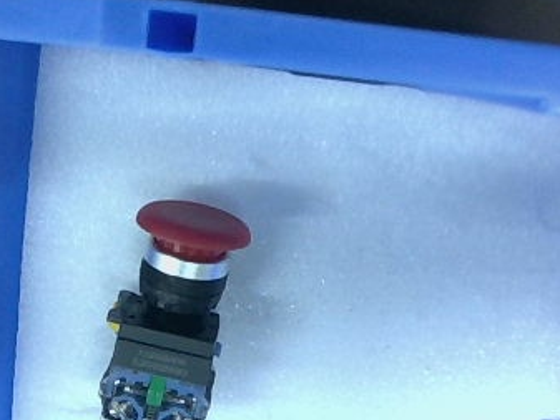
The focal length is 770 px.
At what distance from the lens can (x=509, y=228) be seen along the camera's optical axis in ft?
0.913

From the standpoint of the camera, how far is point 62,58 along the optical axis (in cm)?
26.8

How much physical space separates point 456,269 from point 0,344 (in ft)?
0.545

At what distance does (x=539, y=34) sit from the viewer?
0.301 metres

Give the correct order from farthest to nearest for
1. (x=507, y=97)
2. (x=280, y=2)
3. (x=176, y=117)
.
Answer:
(x=280, y=2) > (x=176, y=117) > (x=507, y=97)

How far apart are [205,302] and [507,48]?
0.441 feet

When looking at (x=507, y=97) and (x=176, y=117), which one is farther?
(x=176, y=117)

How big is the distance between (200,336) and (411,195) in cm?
8.9

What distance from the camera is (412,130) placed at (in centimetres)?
27.4

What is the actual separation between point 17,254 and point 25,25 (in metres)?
0.121

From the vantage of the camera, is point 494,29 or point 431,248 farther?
point 494,29

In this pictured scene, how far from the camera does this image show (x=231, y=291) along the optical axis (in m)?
0.281

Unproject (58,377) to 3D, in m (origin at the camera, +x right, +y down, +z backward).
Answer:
(-0.082, 0.062, -0.286)

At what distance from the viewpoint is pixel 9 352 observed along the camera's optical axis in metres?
0.283

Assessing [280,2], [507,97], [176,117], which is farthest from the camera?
[280,2]

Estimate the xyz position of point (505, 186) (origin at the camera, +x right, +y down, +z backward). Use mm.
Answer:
(80, -8, -276)

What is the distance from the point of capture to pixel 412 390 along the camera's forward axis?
0.945ft

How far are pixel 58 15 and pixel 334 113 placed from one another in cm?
12.4

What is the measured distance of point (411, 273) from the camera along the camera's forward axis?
0.280 meters

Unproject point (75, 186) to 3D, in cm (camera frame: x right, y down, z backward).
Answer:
(-7.3, -0.8, -27.3)

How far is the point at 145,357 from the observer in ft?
0.843

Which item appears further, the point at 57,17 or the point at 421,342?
the point at 421,342
